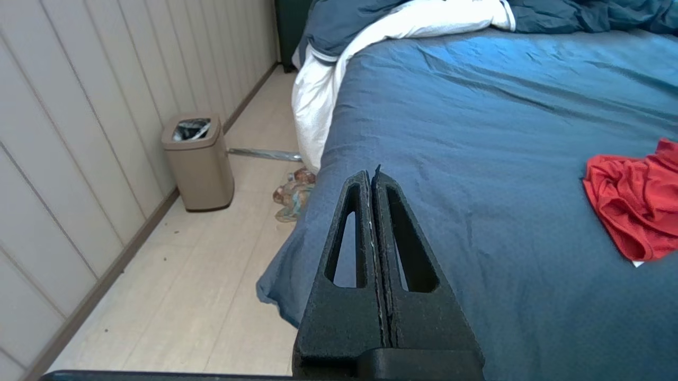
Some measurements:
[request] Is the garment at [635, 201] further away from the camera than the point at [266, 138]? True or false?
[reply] false
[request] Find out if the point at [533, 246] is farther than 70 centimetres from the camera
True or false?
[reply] false
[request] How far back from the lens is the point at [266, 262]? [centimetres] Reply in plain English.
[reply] The point at [266, 262] has a depth from the camera of 100 centimetres.
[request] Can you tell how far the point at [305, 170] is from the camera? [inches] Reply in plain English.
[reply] The estimated depth of the point at [305, 170] from the camera is 51 inches.
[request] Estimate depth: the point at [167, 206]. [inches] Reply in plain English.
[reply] The camera is separated from the point at [167, 206] by 45 inches.
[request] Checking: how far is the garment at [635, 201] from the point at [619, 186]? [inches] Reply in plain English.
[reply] Measured point to point, the garment at [635, 201] and the point at [619, 186] are 1 inch apart.
